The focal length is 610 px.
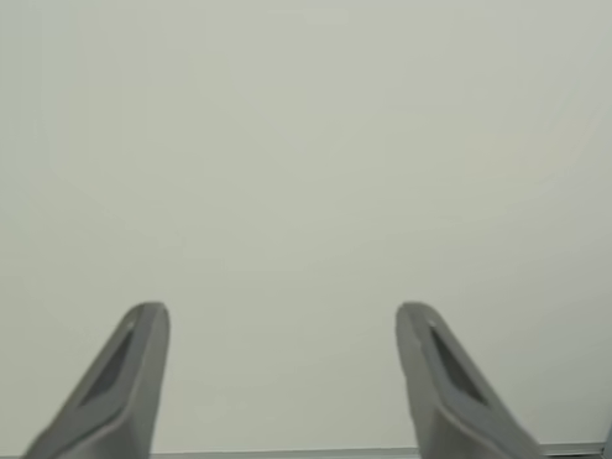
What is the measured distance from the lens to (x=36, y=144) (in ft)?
1.97

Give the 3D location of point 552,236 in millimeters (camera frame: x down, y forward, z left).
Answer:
(9, 721, -288)

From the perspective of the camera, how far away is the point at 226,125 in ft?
2.04

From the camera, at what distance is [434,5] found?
2.017 ft

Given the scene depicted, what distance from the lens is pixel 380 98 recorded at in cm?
63.7

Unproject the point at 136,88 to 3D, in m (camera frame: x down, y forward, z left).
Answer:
(-0.136, 0.598, 0.165)

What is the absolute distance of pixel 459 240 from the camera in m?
0.70

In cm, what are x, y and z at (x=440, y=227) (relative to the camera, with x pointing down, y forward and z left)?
(-0.3, 69.4, -15.1)

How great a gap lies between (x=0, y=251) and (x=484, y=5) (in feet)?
1.81

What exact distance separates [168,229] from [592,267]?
50.7cm

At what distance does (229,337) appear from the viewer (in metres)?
0.70

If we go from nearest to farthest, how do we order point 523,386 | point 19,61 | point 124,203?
point 19,61, point 124,203, point 523,386

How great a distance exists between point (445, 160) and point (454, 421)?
0.61 metres

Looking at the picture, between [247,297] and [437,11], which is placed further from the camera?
[247,297]

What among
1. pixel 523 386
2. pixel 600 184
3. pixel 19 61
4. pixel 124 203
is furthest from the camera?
pixel 523 386

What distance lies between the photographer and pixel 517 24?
2.076 ft

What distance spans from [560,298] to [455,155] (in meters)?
0.24

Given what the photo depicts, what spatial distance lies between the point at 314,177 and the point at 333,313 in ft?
0.54

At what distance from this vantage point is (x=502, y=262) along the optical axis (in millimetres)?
722

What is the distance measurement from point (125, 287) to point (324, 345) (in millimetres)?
241

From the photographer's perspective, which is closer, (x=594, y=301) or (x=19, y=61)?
(x=19, y=61)

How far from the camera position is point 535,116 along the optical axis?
668 mm
